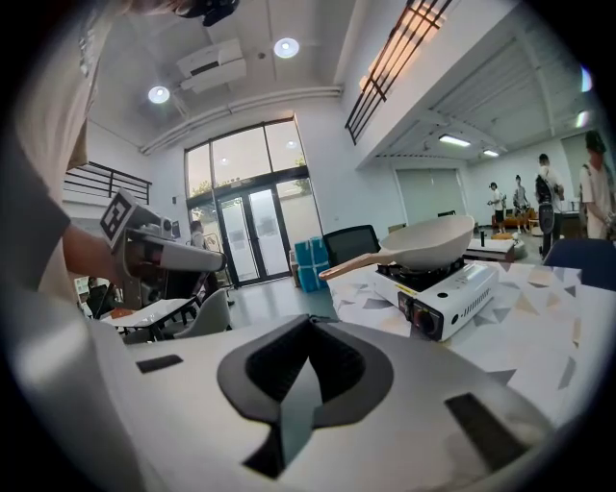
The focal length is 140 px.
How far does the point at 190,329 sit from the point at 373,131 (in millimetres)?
3693

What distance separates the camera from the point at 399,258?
0.348 m

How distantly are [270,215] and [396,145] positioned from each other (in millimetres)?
3689

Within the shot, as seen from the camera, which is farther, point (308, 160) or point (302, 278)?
point (308, 160)

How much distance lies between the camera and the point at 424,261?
0.312m

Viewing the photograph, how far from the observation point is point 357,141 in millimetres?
3219

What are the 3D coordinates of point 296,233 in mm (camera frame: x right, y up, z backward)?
(-321, 277, -3773)

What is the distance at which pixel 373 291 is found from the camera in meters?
0.505

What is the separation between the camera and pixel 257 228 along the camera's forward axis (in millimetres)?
3679

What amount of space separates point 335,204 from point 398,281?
3.413 metres

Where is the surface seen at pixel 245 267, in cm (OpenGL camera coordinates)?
(-169.4, -64.5, -368.9)

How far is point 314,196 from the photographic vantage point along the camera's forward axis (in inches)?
143.85

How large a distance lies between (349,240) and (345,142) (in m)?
3.571

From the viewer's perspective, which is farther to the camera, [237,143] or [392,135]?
[237,143]

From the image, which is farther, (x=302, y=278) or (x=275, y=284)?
(x=275, y=284)

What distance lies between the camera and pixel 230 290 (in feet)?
11.408

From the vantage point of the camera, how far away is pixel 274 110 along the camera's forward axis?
3158mm

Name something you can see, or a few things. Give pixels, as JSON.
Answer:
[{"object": "stove", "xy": [442, 295]}, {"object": "pan", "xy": [435, 241]}]
